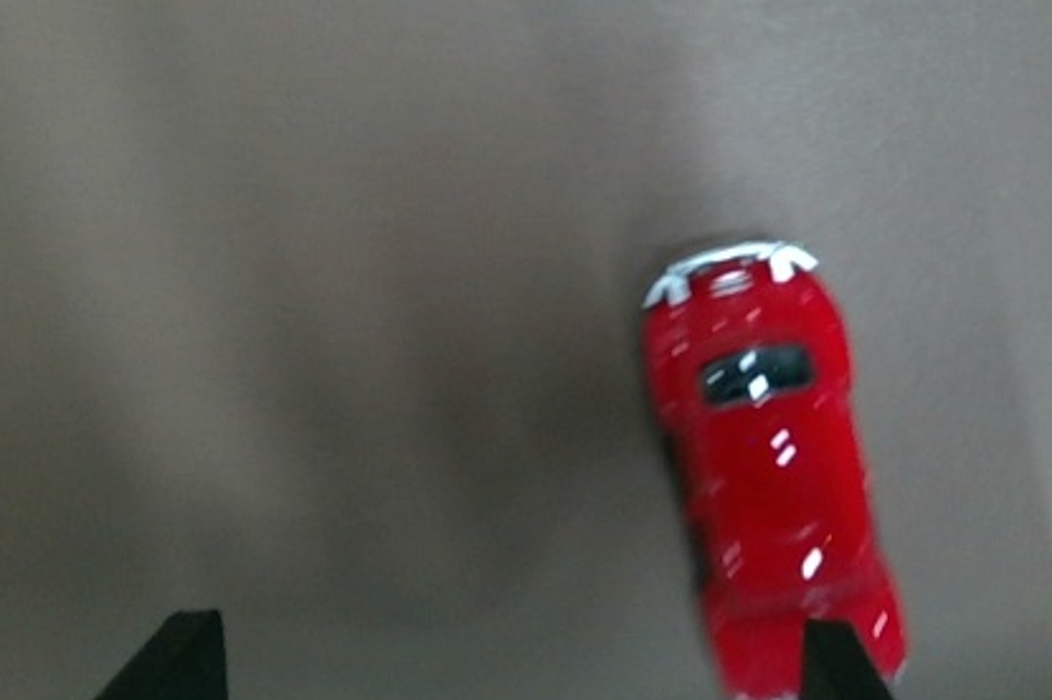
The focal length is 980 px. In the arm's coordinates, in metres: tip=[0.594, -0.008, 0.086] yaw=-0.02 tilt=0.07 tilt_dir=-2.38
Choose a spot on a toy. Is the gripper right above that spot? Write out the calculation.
Toy: pixel (746, 346)
Going straight down, the gripper lands at: (555, 476)
Error right in the picture ≈ 0.043 m
Error up in the picture ≈ 0.039 m
Picture right, in the arm's axes = (cos(yaw), sin(yaw)) = (cos(-0.02), sin(-0.02)) = (1.000, -0.020)
Picture up, in the arm's axes = (-sin(yaw), cos(yaw)) = (0.020, 1.000)
Move = error right × picture right + error up × picture up = 0.043 × (1.000, -0.020) + 0.039 × (0.020, 1.000) = (0.044, 0.038) m
New position = tip + move = (0.594, -0.008) + (0.044, 0.038) = (0.638, 0.030) m
Length of the move = √(0.044² + 0.038²) = 0.058 m
Lined up (within 0.02 m)? 0.058 ≥ 0.02, so no
